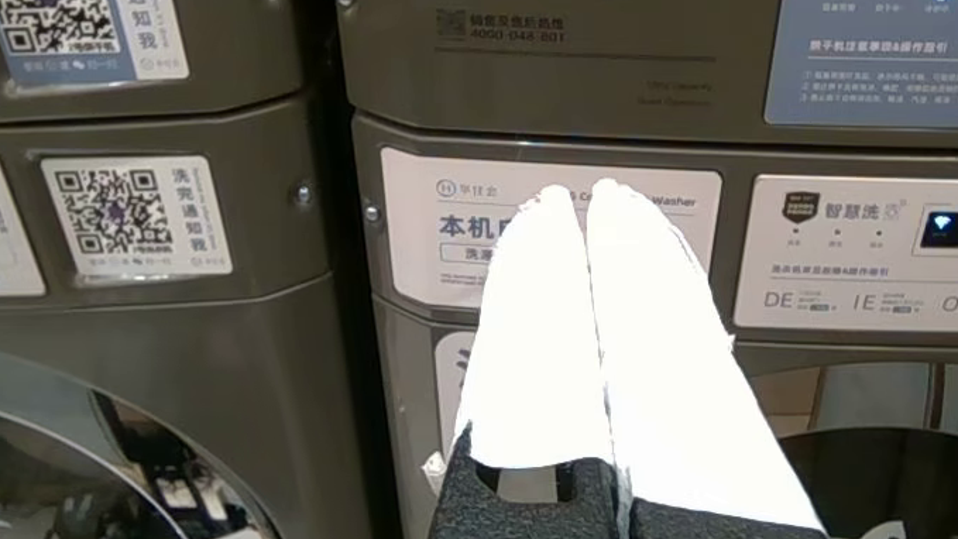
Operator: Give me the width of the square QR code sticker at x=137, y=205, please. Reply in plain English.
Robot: A gripper closing on the square QR code sticker at x=137, y=205 needs an opening of about 0.096 m.
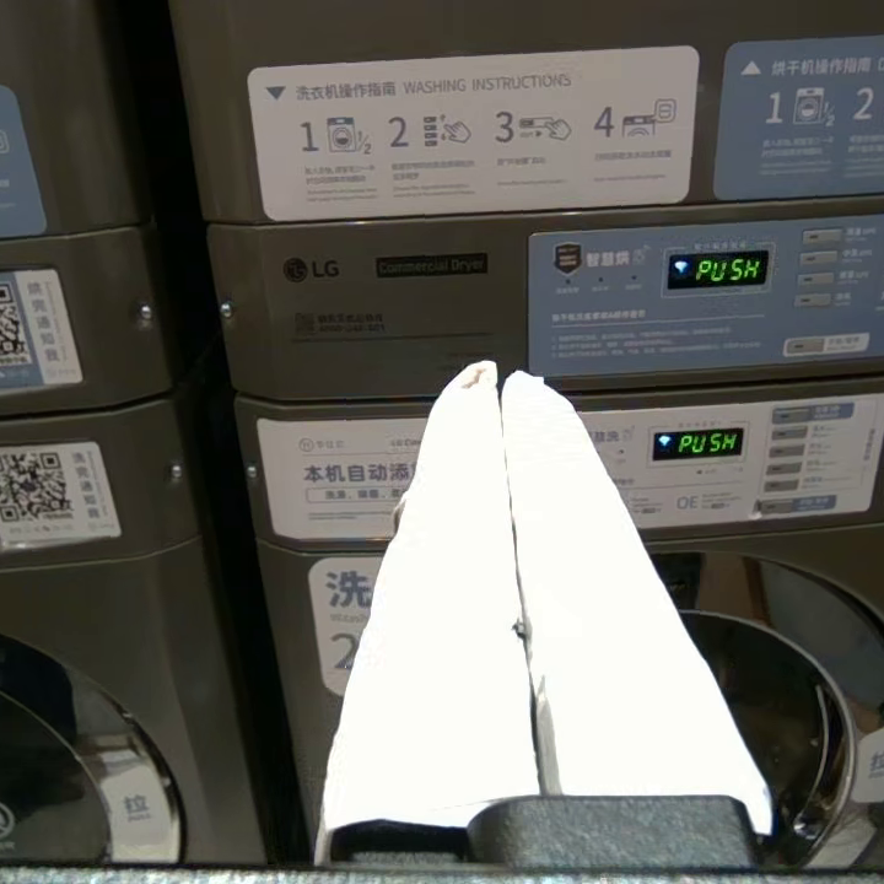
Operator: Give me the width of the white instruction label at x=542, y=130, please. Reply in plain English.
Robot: A gripper closing on the white instruction label at x=542, y=130 needs an opening of about 0.094 m.
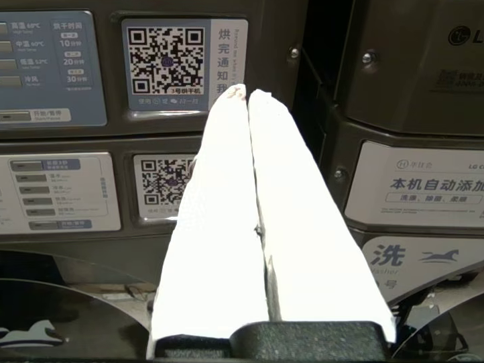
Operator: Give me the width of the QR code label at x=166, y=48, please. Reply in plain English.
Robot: A gripper closing on the QR code label at x=166, y=48 needs an opening of about 0.061 m.
